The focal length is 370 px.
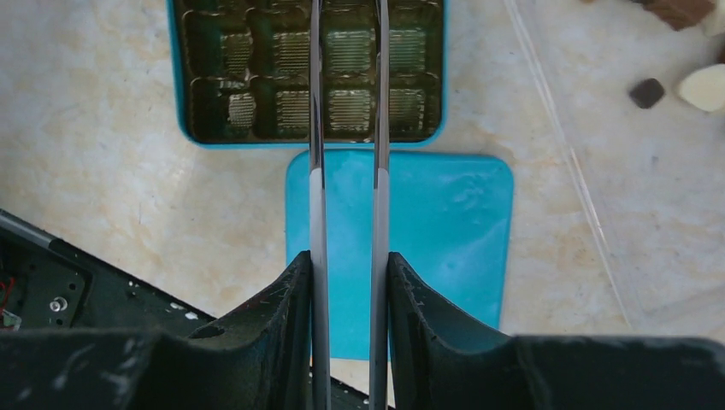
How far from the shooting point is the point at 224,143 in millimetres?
256

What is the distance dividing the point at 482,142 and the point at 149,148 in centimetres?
28.1

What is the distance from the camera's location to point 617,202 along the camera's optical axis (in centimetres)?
29.9

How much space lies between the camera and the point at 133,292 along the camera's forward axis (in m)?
0.343

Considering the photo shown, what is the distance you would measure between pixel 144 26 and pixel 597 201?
0.395 metres

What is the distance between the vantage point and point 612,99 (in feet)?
0.931

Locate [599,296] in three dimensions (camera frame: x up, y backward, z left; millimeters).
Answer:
(-77, -315, -204)

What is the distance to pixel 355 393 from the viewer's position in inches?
13.74

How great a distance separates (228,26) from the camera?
26.0cm

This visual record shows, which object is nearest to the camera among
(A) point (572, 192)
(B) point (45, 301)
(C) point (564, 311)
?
(A) point (572, 192)

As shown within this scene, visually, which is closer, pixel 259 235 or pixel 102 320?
pixel 259 235

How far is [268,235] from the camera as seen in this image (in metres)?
0.325

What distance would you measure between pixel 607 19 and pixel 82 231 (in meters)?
0.474

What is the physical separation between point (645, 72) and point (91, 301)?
0.515 meters

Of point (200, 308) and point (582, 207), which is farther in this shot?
point (200, 308)

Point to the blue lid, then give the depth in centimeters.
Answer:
[427, 231], 30.4 centimeters

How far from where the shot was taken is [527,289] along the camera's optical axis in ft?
1.045

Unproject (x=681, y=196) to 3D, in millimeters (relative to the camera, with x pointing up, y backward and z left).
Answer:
(9, -294, -257)
